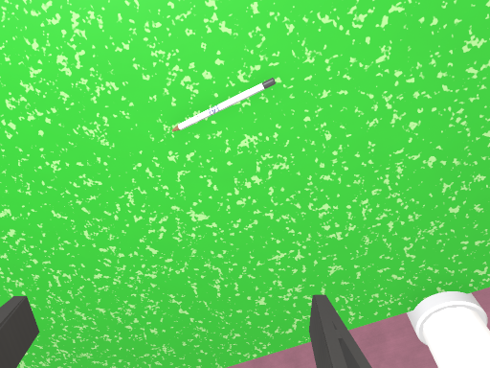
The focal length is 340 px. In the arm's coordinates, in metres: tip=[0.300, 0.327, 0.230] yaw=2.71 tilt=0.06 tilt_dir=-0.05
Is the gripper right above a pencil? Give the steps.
Pencil: pixel (225, 104)
Going straight down, the gripper lands at: (234, 116)
Gap right in the picture ≈ -0.009 m
Gap up in the picture ≈ 0.014 m
Picture right, in the arm's axes = (cos(yaw), sin(yaw)) = (cos(2.71), sin(2.71)) = (-0.908, 0.418)
Picture up, in the arm's axes = (-sin(yaw), cos(yaw)) = (-0.418, -0.908)
Move = gap right × picture right + gap up × picture up = -0.009 × (-0.908, 0.418) + 0.014 × (-0.418, -0.908) = (0.002, -0.016) m
Goal = tip + move = (0.300, 0.327) + (0.002, -0.016) = (0.302, 0.311) m
Distance to move = √(0.002² + (-0.016)²) = 0.016 m
Lined up (within 0.02 m)? 0.016 < 0.02, so yes
